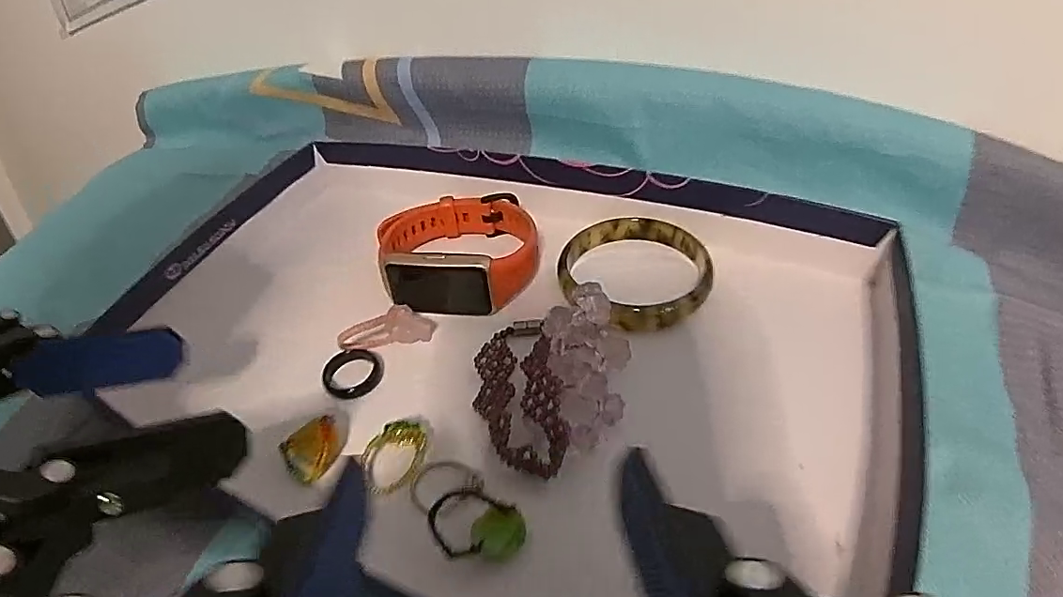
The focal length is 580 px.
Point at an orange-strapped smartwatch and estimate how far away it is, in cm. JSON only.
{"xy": [432, 283], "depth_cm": 21.5}
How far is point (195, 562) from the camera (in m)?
0.159
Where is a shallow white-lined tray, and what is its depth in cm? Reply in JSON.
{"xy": [766, 405], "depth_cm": 17.2}
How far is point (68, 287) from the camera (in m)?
0.300
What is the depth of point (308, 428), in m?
0.180
